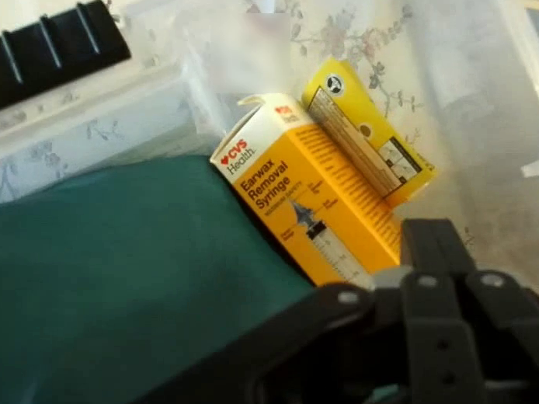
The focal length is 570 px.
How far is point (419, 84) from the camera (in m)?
0.45
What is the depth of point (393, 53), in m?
0.45
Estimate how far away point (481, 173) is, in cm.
45.2
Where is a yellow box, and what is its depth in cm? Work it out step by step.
Location: (292, 175)
Edge pixels: (268, 228), (347, 160)
Size in pixels = √((347 - 268)² + (228 - 160)²) = 104 px
True size ≈ 5.5 cm
Distance = focal length × true size / size in pixels = 570 × 5.5 / 104 = 30.1 cm
